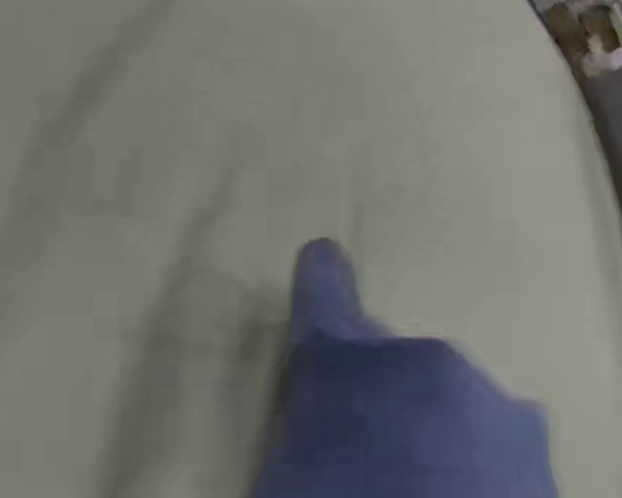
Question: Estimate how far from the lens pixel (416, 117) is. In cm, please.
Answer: I'd say 28.5 centimeters.

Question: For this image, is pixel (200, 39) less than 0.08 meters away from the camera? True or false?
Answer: False

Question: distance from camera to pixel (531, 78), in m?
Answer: Approximately 0.618 meters.

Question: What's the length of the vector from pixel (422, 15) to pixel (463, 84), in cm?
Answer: ~7.6 centimeters

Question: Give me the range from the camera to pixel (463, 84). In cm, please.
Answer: Its depth is about 37.5 centimeters.

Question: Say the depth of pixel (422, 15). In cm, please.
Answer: 36.8 centimeters.

